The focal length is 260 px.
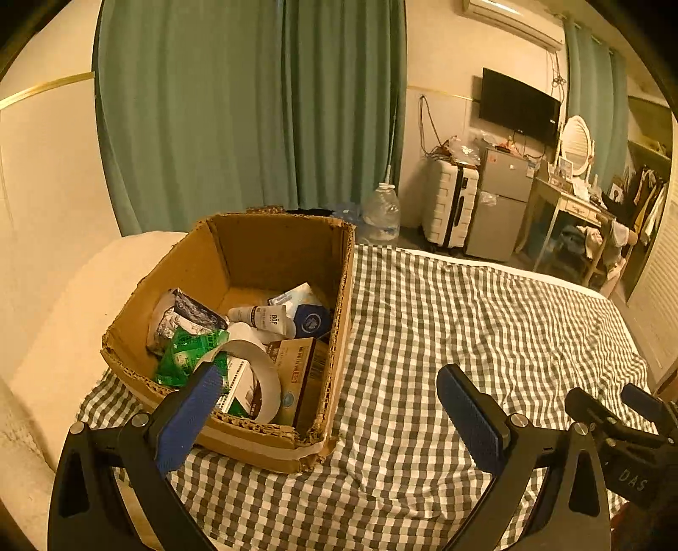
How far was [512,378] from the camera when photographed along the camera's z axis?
1.040ft

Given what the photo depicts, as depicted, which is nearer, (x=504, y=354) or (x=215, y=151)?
(x=504, y=354)

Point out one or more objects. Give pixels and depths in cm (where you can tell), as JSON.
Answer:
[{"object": "silvery pouch", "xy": [170, 318], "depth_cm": 26.4}, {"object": "open cardboard box", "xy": [271, 250], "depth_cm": 39.1}, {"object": "brown carton", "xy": [305, 373]}, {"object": "small fridge", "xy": [500, 204], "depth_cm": 138.9}, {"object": "dressing table", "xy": [572, 204]}, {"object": "white suitcase", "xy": [449, 204], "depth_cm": 149.1}]

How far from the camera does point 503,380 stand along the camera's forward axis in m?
0.316

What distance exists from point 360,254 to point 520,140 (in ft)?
6.344

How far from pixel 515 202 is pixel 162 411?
1.946m

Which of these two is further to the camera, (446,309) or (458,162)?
(458,162)

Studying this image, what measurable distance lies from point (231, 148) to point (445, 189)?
50.84 inches

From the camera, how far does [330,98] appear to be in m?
1.594

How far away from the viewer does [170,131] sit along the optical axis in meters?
0.753

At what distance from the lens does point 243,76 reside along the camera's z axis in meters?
1.102

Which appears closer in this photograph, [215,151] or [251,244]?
[251,244]

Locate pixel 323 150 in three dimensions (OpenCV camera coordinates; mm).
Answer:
(-42, -1118, 1880)

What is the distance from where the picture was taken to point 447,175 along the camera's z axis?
1382 millimetres

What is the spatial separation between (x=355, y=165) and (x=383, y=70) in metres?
0.840

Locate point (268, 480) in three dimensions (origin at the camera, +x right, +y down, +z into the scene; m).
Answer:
(-0.068, 0.213, 0.230)

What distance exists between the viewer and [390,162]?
71.49 inches

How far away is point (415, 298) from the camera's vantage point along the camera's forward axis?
0.454 meters
